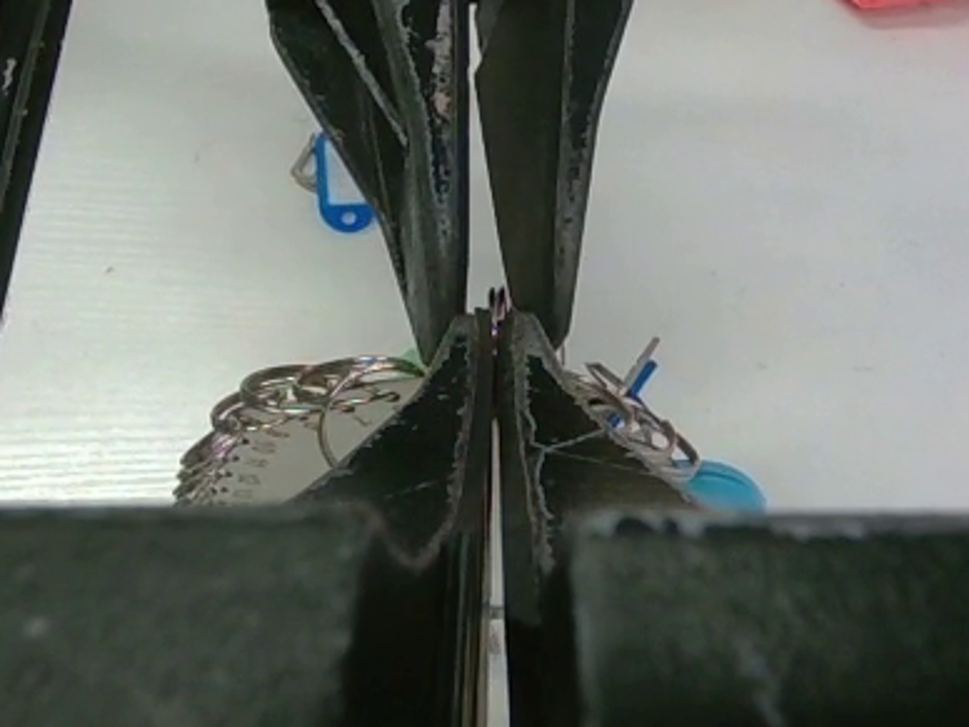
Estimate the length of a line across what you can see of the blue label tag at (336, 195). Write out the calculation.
Actual size ≈ 3.4 cm
Edges: (315, 161), (358, 231)
Apparent size = sqrt((358 - 315)^2 + (231 - 161)^2) = 82 px
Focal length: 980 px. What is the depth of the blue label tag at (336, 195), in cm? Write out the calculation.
Distance = focal length * actual size / apparent size = 980 * 3.4 / 82 = 40.6 cm
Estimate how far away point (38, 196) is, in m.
0.363
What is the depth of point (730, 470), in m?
0.352
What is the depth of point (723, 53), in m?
0.468
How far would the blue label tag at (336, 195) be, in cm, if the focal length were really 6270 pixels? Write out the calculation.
Distance = focal length * actual size / apparent size = 6270 * 3.4 / 82 = 260.0 cm
